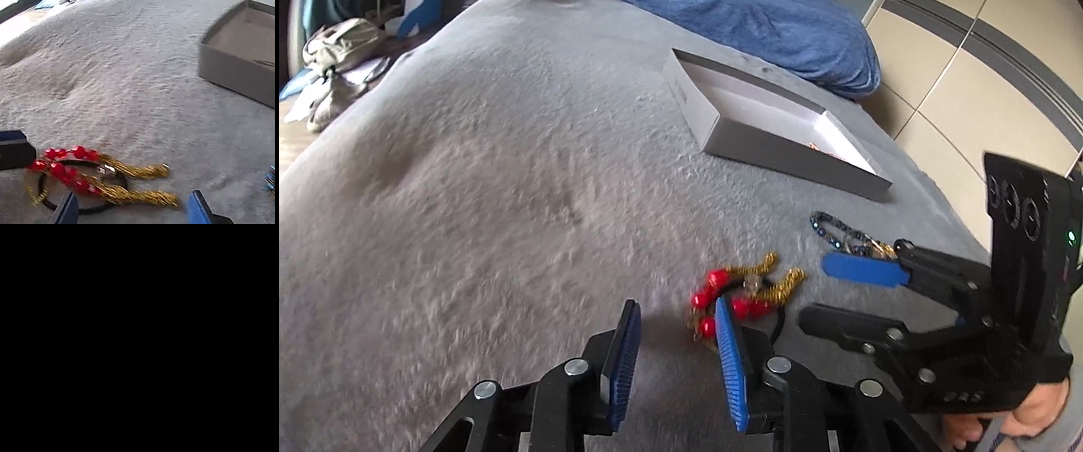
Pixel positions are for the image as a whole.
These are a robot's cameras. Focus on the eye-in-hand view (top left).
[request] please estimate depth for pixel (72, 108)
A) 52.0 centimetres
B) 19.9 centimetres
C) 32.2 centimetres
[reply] B
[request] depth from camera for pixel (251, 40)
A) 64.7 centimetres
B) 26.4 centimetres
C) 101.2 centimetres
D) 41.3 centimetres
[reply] B
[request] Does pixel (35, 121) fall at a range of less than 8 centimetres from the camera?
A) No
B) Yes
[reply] A
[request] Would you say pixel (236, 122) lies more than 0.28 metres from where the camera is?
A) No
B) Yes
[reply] A
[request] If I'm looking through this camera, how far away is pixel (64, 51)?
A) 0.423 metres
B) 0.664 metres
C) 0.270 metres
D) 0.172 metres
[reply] C
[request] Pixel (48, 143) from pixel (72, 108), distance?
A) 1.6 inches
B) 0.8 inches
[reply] A
